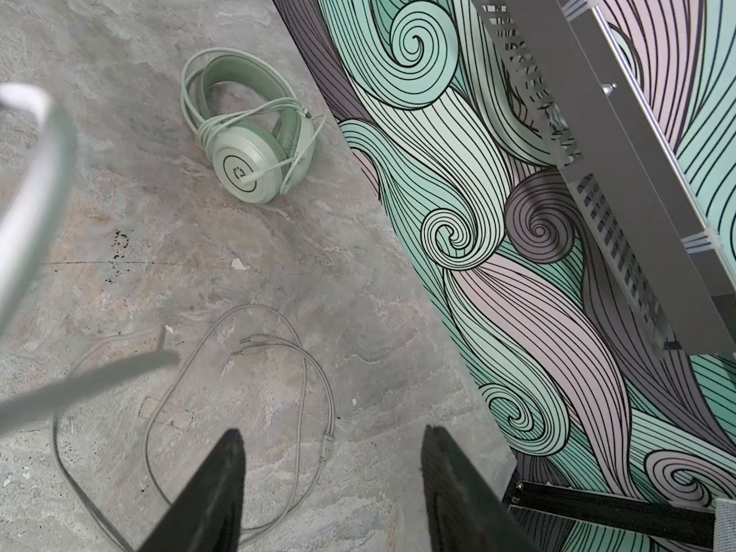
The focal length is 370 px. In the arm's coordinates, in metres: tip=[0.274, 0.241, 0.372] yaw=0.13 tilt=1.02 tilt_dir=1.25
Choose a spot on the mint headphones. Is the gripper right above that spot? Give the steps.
Mint headphones: at (261, 159)
Where the gripper would land: (114, 418)
Gap right in the picture ≈ 0.094 m
Gap up in the picture ≈ 0.269 m
Picture right, in the arm's axes = (cos(yaw), sin(yaw)) = (cos(0.13), sin(0.13)) = (0.992, 0.130)
Picture up, in the arm's axes = (-sin(yaw), cos(yaw)) = (-0.130, 0.992)
Move = gap right * picture right + gap up * picture up = 0.094 * (0.992, 0.130) + 0.269 * (-0.130, 0.992) = (0.058, 0.279) m
Target = tip + move = (0.274, 0.241) + (0.058, 0.279) = (0.332, 0.520) m
Length of the move = sqrt(0.058^2 + 0.279^2) = 0.285 m
Lined up (within 0.02 m)? 0.285 >= 0.02, so no
